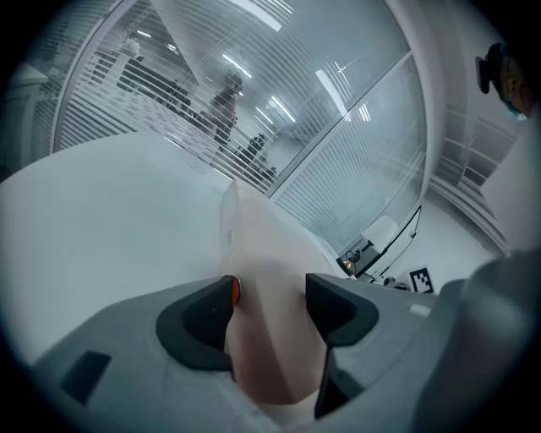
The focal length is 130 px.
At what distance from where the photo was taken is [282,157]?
509 millimetres

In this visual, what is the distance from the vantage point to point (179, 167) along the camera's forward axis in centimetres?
25.2

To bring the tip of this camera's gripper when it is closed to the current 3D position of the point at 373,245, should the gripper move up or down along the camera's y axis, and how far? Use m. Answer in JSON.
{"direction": "down", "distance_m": 0.113}

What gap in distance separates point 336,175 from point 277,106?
1.500 feet

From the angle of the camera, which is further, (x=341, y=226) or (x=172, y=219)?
(x=341, y=226)

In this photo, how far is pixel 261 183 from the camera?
546 millimetres

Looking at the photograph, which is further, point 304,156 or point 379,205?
point 379,205

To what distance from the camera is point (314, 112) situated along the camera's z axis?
0.424 meters

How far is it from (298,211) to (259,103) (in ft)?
1.765

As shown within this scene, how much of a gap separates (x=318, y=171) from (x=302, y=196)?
15.2 cm

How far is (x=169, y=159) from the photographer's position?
0.785 ft

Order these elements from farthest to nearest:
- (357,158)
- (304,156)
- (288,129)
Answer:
(357,158) → (304,156) → (288,129)

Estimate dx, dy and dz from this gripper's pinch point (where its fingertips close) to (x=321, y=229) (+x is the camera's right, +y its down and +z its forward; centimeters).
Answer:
(35.4, 5.8, 75.1)

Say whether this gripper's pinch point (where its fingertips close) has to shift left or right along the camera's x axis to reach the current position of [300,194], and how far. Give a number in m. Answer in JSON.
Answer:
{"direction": "right", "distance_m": 0.146}

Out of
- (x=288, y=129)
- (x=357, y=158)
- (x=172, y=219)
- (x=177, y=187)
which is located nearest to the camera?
(x=172, y=219)

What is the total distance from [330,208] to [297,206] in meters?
0.243

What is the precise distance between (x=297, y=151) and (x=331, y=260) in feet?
1.900

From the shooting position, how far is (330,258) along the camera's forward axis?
2.111 ft

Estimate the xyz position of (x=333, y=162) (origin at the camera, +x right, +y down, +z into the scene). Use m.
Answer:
(0.320, -0.259, 0.583)

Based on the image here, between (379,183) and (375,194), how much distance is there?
0.090 metres

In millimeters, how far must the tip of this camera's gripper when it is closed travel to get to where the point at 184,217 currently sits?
139

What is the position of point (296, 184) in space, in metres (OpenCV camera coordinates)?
(0.125, -0.140, 0.600)

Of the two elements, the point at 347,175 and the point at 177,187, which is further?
the point at 347,175

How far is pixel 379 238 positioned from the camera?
0.523m

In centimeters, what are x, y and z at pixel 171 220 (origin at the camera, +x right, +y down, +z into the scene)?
(-12.0, 0.8, 13.2)

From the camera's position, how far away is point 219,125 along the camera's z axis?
0.369 metres

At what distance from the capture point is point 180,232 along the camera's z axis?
5.12 inches
